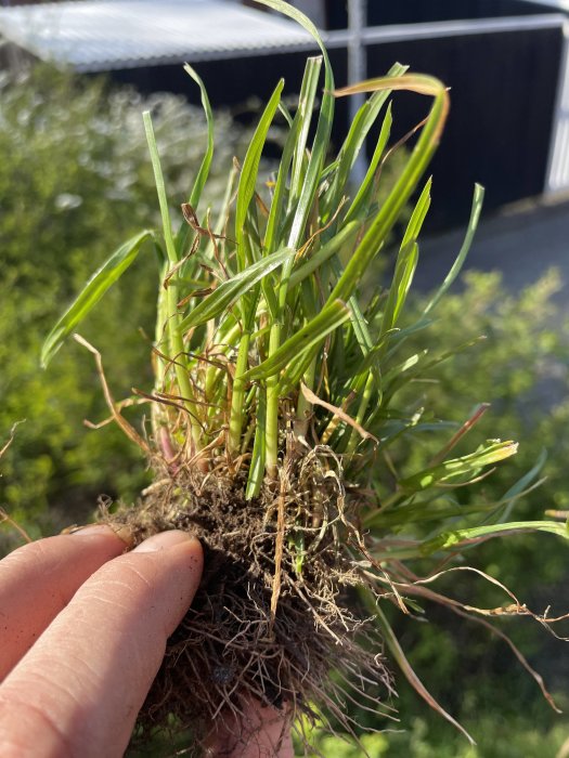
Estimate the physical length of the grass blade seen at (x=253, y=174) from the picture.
0.043 metres
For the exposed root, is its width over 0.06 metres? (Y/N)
N
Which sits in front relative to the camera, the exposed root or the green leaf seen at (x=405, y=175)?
the green leaf
